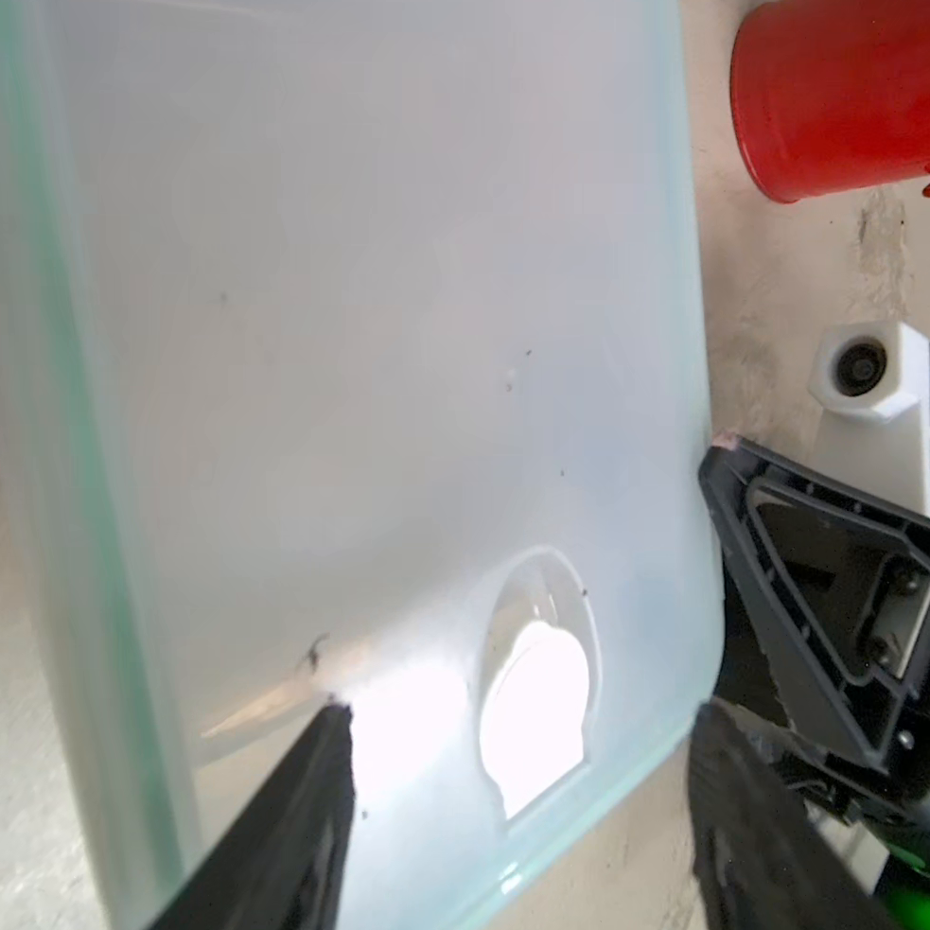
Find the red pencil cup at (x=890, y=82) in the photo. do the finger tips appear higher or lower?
Lower
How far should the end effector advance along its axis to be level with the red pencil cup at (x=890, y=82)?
216 millimeters
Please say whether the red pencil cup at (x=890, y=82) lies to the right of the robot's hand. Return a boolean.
True
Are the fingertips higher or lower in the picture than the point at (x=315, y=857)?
Higher
